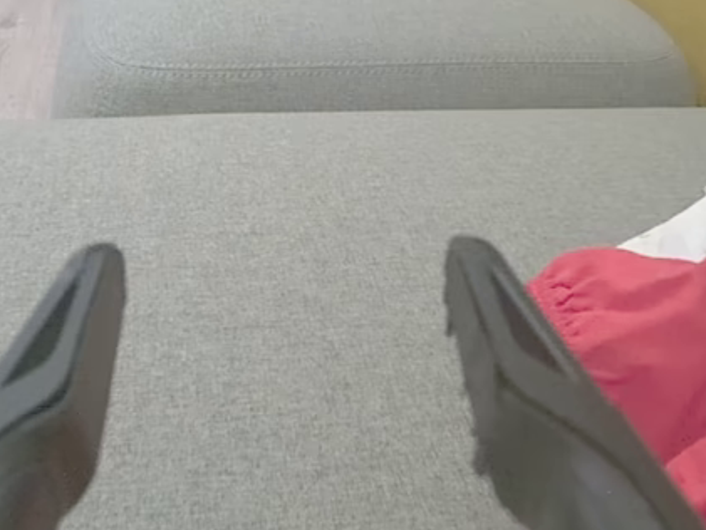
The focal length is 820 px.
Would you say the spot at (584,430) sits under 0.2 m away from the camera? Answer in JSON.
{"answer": true}
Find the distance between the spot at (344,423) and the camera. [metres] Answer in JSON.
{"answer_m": 0.290}
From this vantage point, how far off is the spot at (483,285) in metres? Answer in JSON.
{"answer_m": 0.096}
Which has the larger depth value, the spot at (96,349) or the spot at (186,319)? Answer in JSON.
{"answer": "spot at (186,319)"}
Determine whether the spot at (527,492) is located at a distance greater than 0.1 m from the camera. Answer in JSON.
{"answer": false}
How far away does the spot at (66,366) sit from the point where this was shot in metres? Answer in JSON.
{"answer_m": 0.084}
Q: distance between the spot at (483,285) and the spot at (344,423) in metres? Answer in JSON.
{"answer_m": 0.202}
